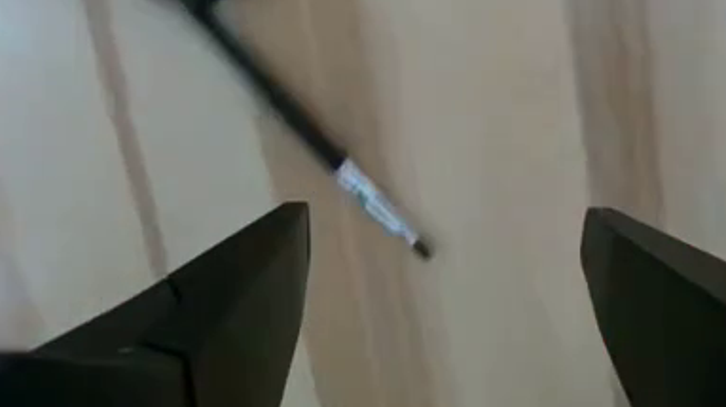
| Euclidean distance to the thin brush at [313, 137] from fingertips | 2.8in |
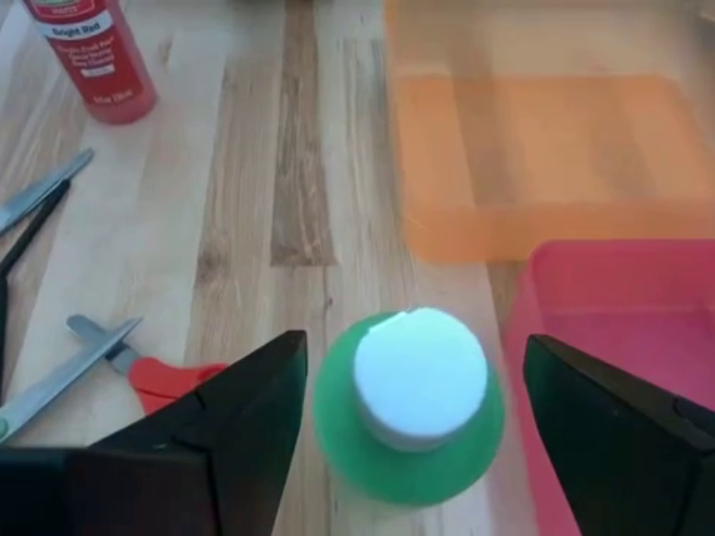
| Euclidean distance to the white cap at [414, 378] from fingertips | 0.6in |
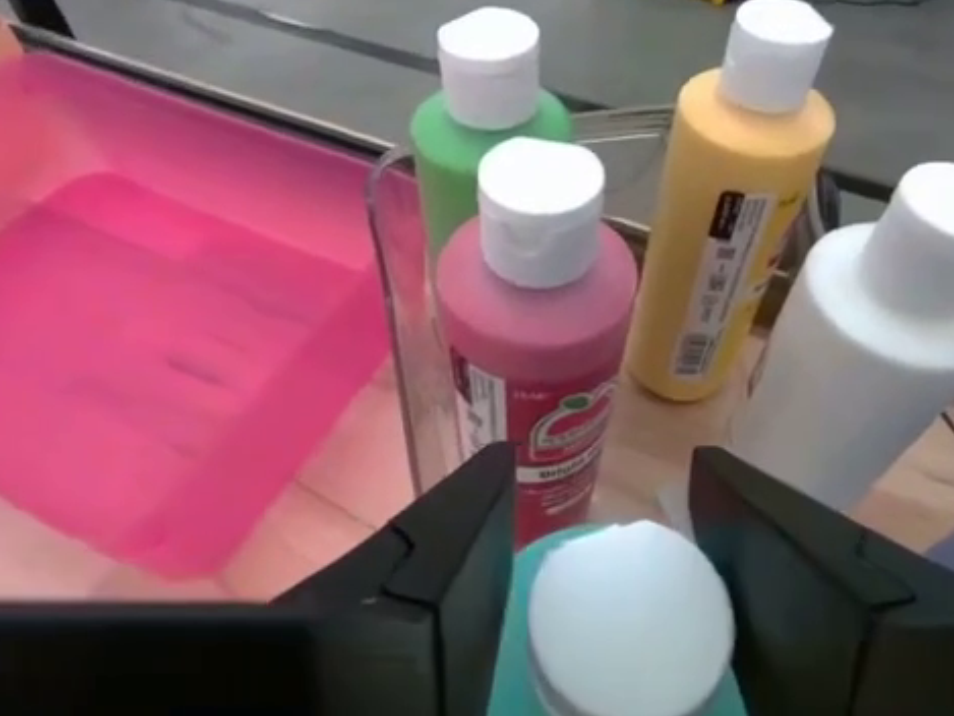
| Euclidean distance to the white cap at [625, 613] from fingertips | 1.3in |
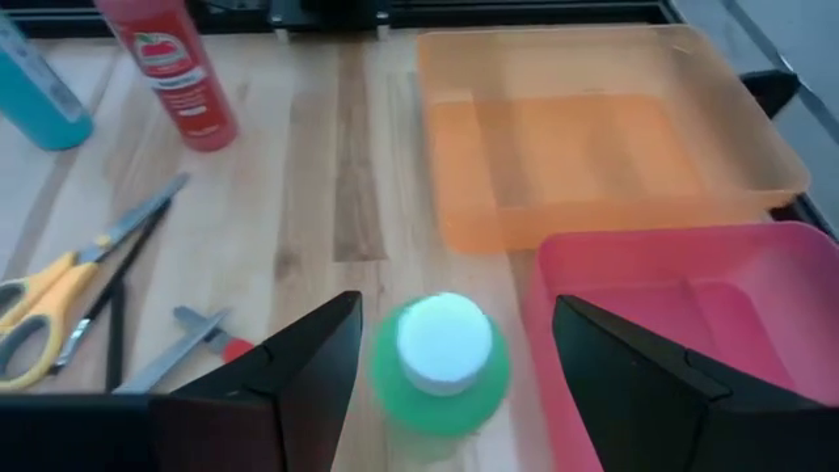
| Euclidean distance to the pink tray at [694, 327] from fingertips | 10.5in |
